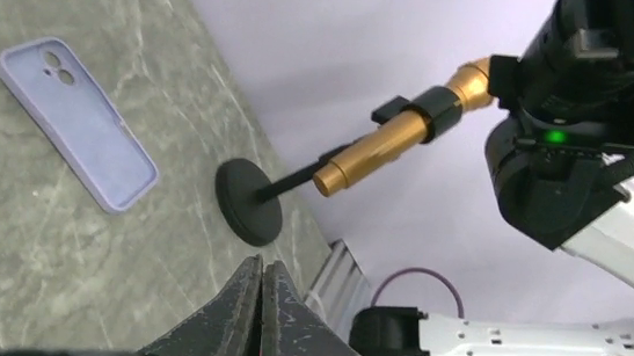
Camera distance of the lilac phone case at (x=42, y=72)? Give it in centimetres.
40.8 cm
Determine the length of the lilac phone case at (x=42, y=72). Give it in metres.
0.154 m
